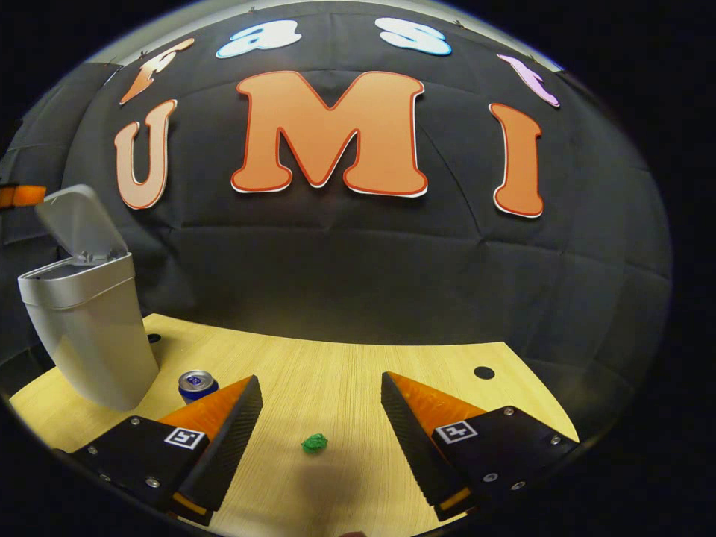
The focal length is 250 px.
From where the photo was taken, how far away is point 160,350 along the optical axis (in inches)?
14.98

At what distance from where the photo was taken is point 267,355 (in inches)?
18.24

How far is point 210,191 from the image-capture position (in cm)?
37.7

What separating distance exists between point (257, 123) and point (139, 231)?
41.6 cm

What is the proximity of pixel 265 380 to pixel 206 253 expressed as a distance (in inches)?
12.90

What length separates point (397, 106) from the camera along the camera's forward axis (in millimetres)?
341

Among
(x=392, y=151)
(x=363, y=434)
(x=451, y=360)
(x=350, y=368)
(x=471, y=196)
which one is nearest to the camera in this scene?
(x=363, y=434)

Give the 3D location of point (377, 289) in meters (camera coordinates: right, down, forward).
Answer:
(0.040, 0.048, 0.490)

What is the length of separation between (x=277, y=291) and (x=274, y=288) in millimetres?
10

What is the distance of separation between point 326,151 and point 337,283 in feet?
0.957

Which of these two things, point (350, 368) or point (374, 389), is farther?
point (350, 368)

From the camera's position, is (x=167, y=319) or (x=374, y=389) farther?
(x=167, y=319)

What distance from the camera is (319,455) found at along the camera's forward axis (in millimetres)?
231

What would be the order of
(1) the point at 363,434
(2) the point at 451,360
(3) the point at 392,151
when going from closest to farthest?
1. (1) the point at 363,434
2. (3) the point at 392,151
3. (2) the point at 451,360

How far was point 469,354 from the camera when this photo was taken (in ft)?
1.732

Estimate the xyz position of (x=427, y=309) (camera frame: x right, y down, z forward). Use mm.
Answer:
(162, 105, 521)

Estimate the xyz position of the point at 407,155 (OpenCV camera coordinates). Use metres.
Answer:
(0.098, -0.227, 0.376)

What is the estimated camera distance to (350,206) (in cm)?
41.2

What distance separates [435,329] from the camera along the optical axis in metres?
0.550

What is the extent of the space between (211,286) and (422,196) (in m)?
0.501

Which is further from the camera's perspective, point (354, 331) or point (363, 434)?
point (354, 331)

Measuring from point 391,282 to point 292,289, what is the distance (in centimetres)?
20.7

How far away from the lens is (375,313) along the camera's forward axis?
0.519 metres
